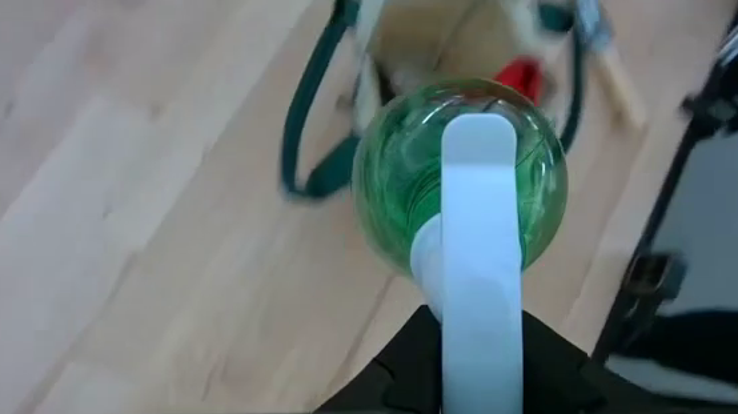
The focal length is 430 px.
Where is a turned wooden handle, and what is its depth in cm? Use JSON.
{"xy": [625, 95], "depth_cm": 47.3}
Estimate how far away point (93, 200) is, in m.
0.331
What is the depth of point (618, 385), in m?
0.065
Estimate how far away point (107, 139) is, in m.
0.337
